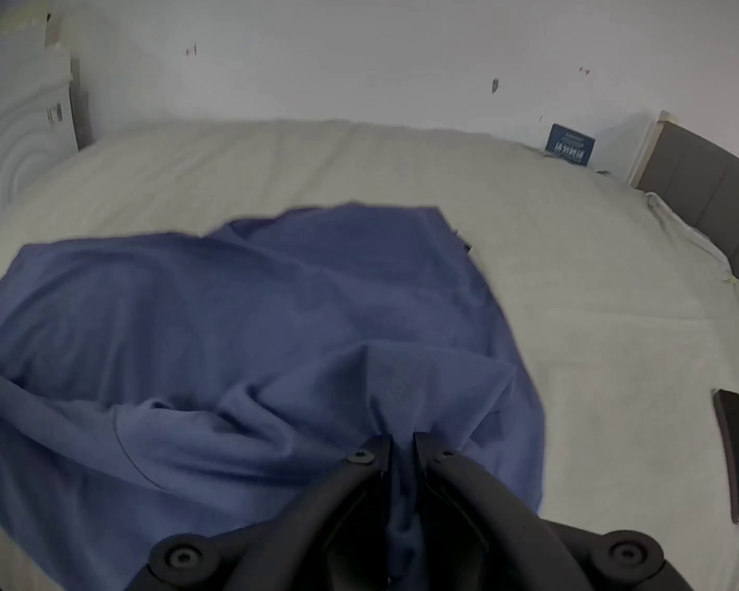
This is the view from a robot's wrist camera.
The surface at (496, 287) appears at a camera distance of 25.0cm.
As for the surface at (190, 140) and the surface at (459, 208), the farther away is the surface at (190, 140).
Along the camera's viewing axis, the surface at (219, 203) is 32.9cm out.
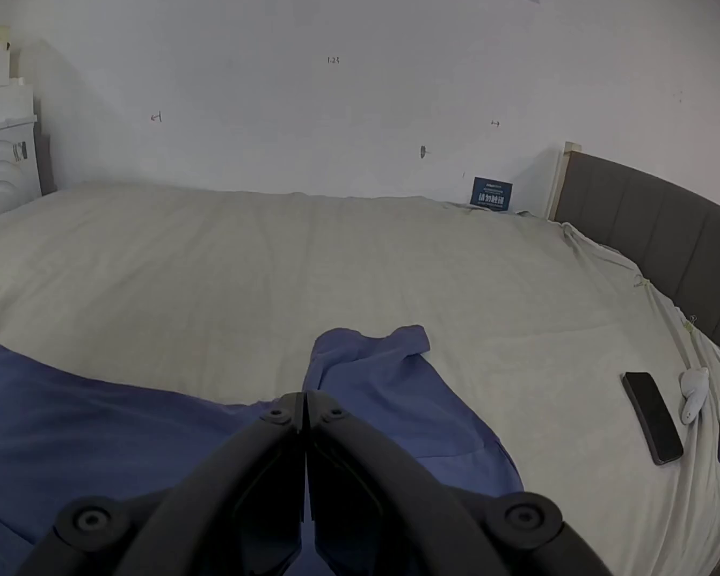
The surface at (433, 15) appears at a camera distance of 75.0cm.
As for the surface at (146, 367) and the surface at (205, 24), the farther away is the surface at (205, 24).
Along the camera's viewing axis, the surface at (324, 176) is 101.3cm out.
